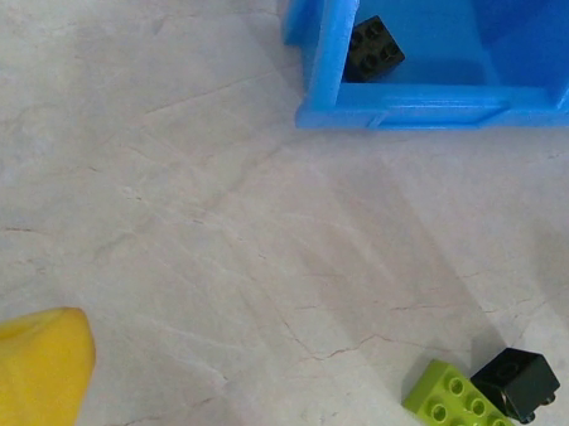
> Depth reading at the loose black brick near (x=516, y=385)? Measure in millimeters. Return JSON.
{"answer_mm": 254}
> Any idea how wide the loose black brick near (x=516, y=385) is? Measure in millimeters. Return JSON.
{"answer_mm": 37}
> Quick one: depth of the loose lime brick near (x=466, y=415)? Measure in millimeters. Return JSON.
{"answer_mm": 254}
